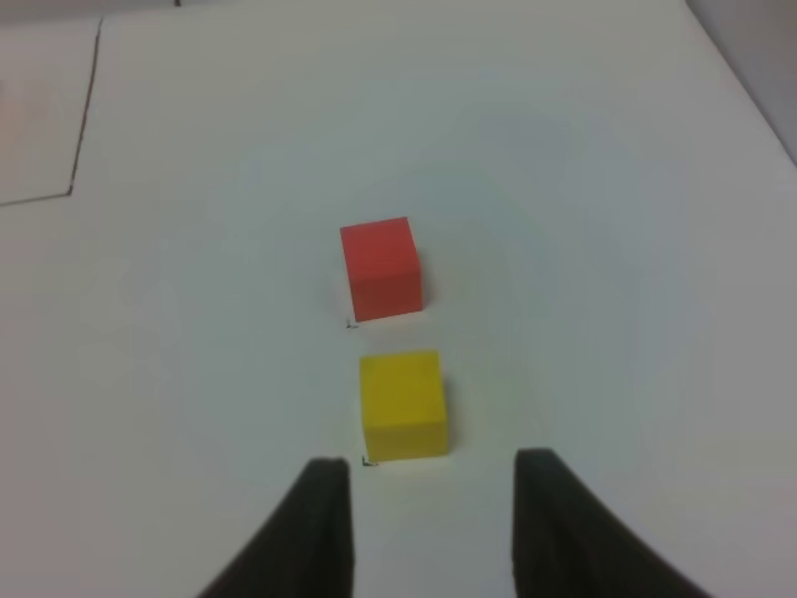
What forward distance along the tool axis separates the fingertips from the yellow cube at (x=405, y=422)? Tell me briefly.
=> 20.7 cm or so.
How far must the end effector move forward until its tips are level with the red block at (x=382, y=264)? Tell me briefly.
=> Still 29.1 cm.
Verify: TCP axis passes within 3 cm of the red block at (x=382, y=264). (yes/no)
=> no
